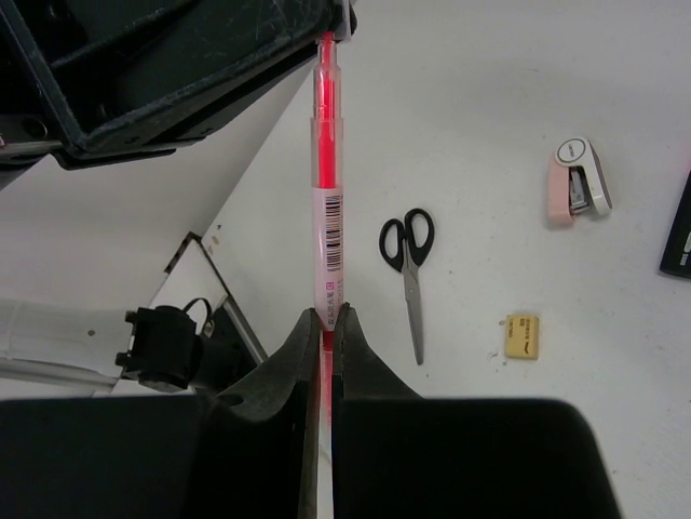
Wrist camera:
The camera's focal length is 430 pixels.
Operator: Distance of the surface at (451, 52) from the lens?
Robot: roughly 49.8 cm
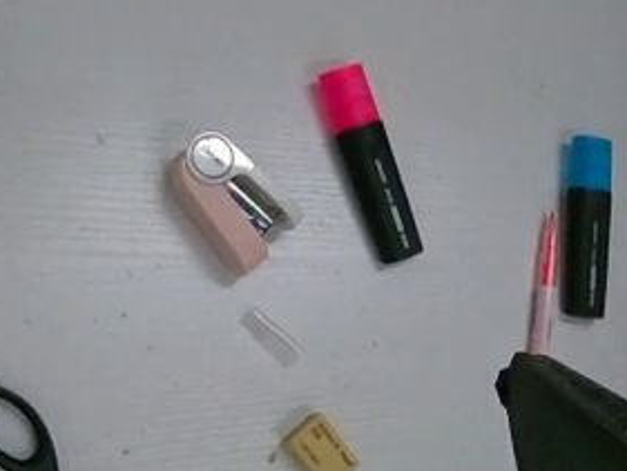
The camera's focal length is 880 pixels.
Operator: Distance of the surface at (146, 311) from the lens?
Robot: roughly 40.9 cm
